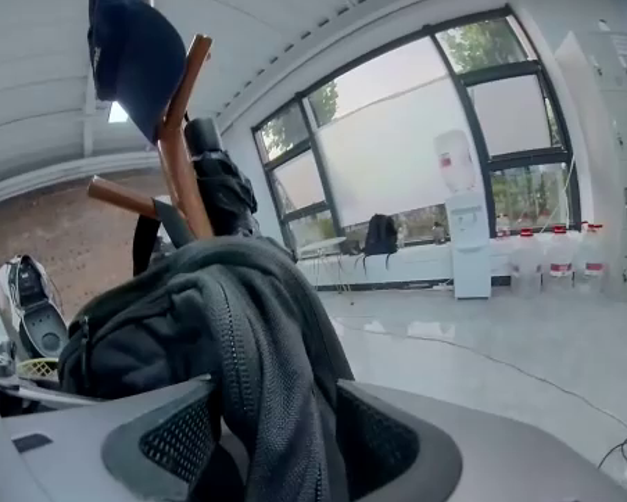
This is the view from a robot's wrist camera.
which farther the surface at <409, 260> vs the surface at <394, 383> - the surface at <409, 260>
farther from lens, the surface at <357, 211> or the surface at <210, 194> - the surface at <357, 211>
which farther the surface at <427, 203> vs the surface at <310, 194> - the surface at <310, 194>
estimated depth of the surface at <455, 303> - 1.54 m
